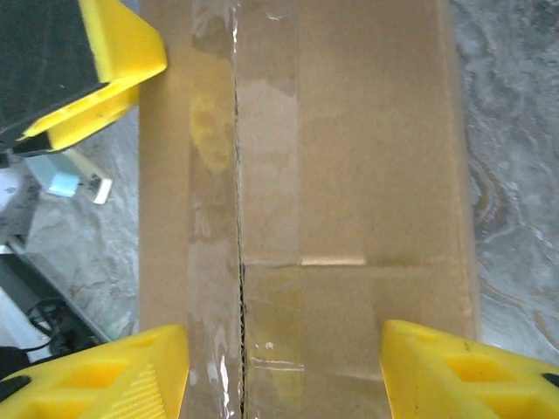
Q1. Tell me the distance from the viewpoint to the surface at column 545, row 325. [centimeters] Format: JSON
A1. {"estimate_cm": 20.9}

Q2. Tell me the distance from the viewpoint to the surface at column 204, row 173. [centimeters] Format: JSON
A2. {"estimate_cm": 12.7}

Q3. Tell me the distance from the viewpoint to the surface at column 427, row 291. [centimeters] Format: JSON
A3. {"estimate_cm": 9.9}

Q4. Tell me the distance from the viewpoint to the surface at column 89, row 364. [centimeters] Format: JSON
A4. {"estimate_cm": 6.8}

Q5. Tell me the distance from the viewpoint to the surface at column 113, row 78. [centimeters] Format: JSON
A5. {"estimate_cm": 11.7}

Q6. Tell me the distance from the viewpoint to the surface at column 320, row 106. [centimeters] Format: JSON
A6. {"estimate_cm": 11.3}

Q7. How far does the surface at column 57, row 383 lie from the point of view of this shot? [centimeters] Format: JSON
A7. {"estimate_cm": 6.1}

Q8. Tell me the distance between the surface at column 427, row 291 and the surface at column 320, row 106. [centimeters] Format: JSON
A8. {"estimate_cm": 6.7}

